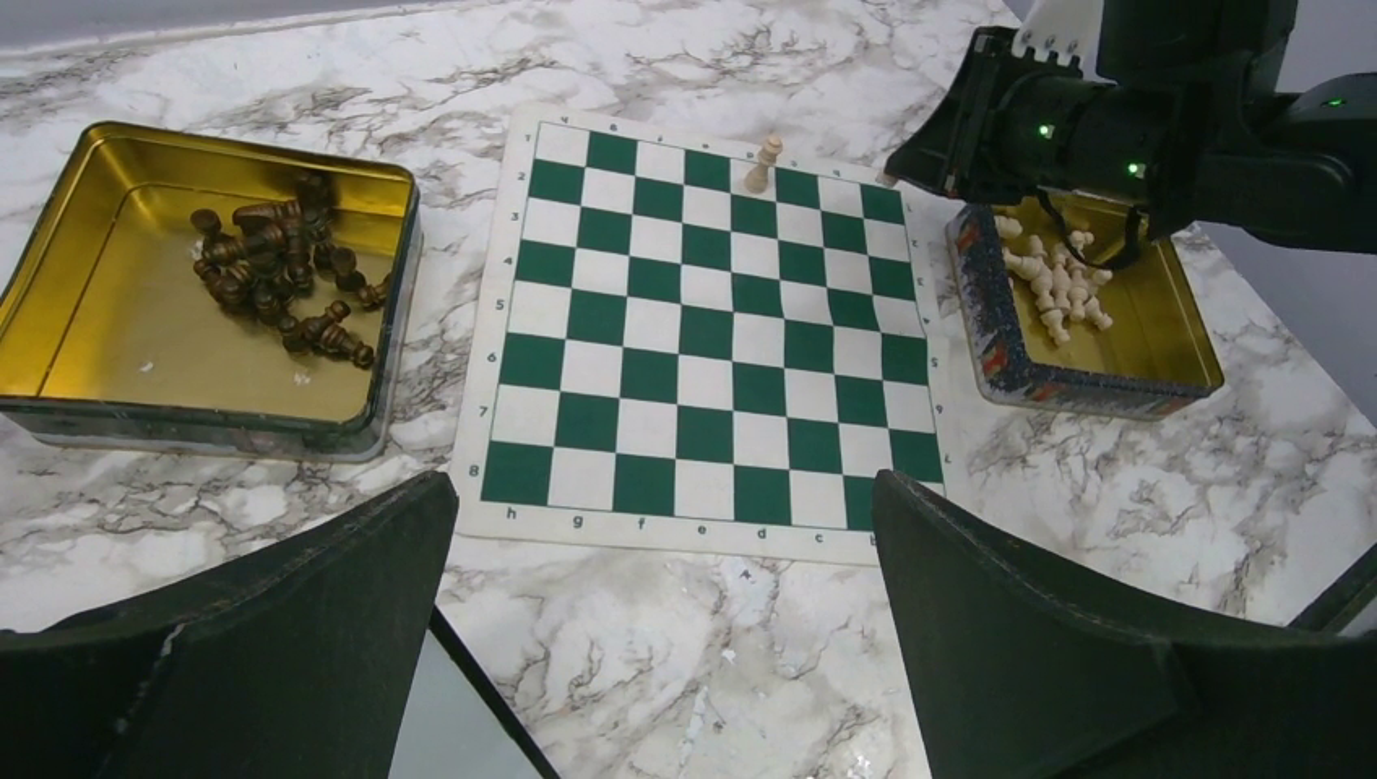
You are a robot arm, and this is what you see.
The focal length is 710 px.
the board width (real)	32.6 centimetres
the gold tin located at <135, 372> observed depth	37.6 centimetres
